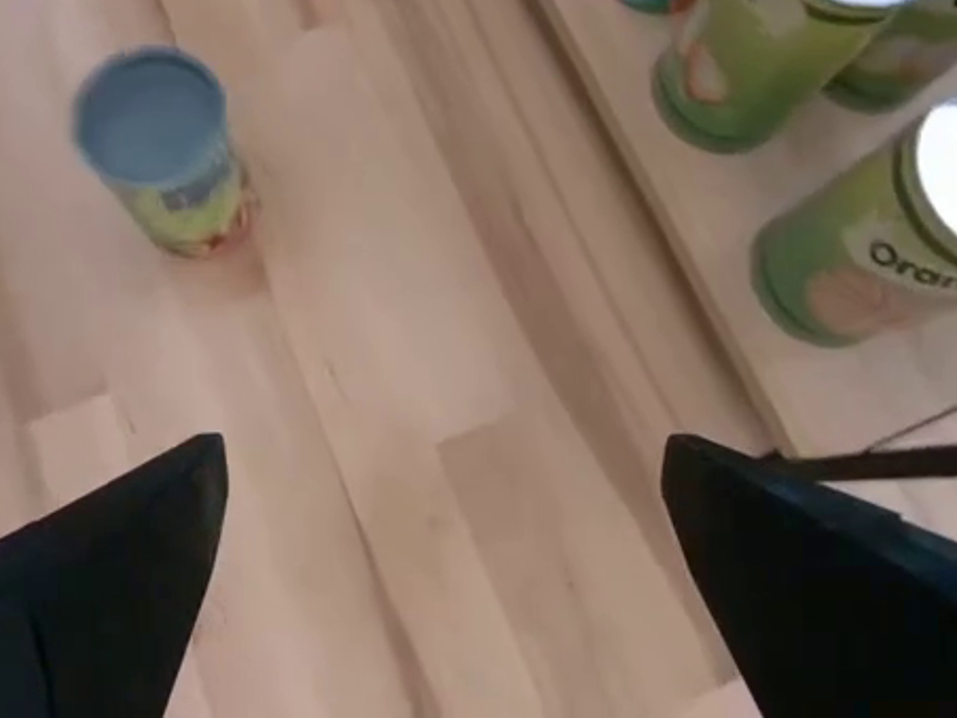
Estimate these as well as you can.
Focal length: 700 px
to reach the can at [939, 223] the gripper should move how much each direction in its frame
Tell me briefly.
16.0 centimeters right, 1.6 centimeters up and 11.8 centimeters forward.

